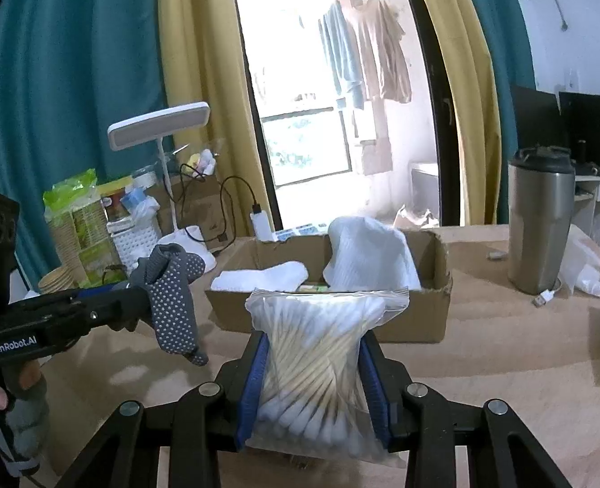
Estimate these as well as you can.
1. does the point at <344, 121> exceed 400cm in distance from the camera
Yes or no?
no
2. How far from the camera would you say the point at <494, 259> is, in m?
0.338m
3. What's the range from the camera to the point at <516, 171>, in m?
0.224m
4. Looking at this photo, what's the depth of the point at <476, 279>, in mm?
309mm
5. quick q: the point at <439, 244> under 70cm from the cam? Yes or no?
yes
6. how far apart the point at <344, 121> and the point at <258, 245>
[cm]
226.9cm
